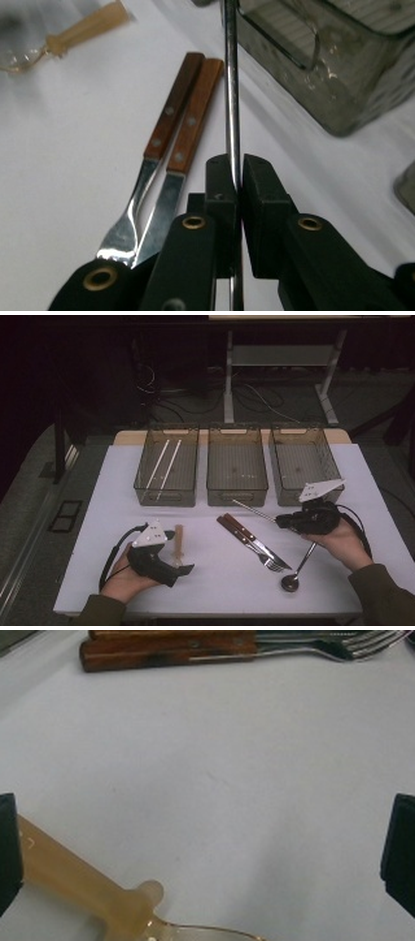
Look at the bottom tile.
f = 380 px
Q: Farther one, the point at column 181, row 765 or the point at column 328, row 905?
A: the point at column 181, row 765
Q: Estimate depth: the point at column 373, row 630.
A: about 25.3 cm
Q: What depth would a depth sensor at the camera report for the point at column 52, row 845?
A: about 12.3 cm
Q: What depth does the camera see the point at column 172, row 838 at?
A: about 14.3 cm
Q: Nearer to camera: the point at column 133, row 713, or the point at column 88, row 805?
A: the point at column 88, row 805
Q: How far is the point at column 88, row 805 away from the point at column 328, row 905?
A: about 9.7 cm
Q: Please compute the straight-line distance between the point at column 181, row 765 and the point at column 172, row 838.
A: about 3.7 cm
